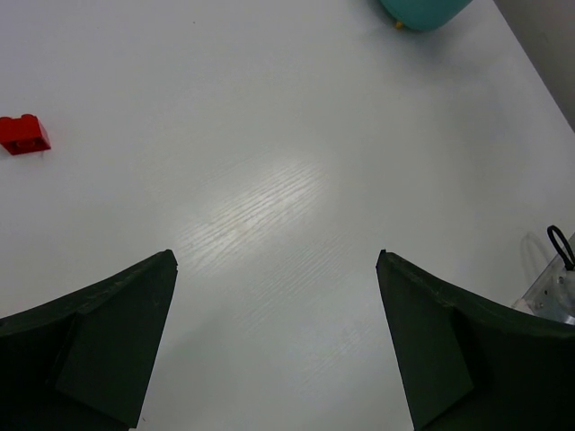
1. How far is pixel (511, 199) from where the picture was taken? [centimetres] No need to be exact.
roughly 54 centimeters
2. What's the distance to pixel (460, 359) from the camera position? [centimetres] No need to be exact.
roughly 8 centimeters
3. what is distance of pixel (401, 148) to the camera
[centimetres] No need to be exact.
roughly 48 centimeters
4. Is pixel (132, 321) nearer to the point the photo was taken from than pixel (276, 295)? Yes or no?
yes
